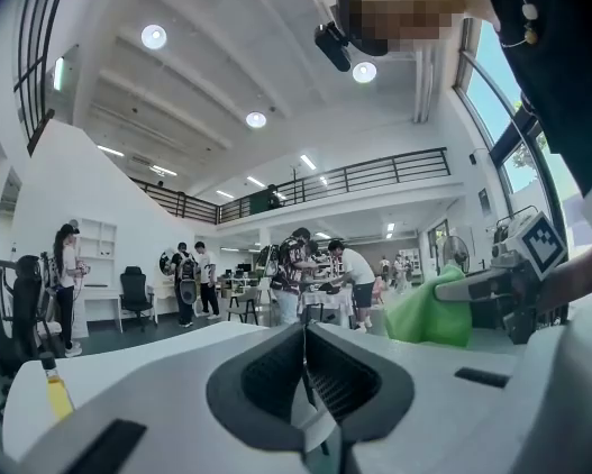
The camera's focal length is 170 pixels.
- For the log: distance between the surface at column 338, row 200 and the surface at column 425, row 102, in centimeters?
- I'd say 304.5 cm.
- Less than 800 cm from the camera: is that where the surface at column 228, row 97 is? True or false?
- true
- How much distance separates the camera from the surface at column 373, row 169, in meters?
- It's roughly 3.556 m from the lens.
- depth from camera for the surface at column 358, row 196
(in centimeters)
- Estimated at 340.5 cm.
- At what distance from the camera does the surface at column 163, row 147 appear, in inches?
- 156.6 in or so.
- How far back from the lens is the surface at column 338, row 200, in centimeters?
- Roughly 358.2 cm.
